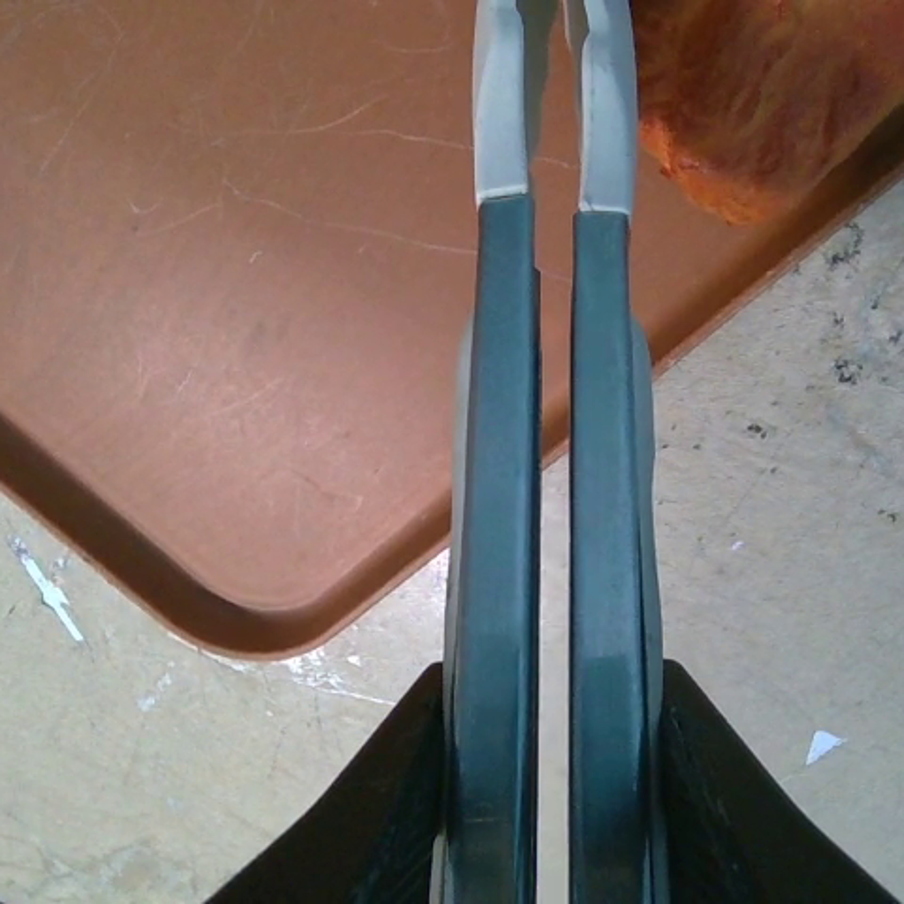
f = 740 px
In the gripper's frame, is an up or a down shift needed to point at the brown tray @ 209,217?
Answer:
up
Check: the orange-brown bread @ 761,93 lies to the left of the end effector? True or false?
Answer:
false
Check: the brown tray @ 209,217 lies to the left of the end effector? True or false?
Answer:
true
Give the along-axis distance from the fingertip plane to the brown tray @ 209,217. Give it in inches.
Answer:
4.3 inches
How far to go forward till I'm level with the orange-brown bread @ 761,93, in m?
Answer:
0.078 metres
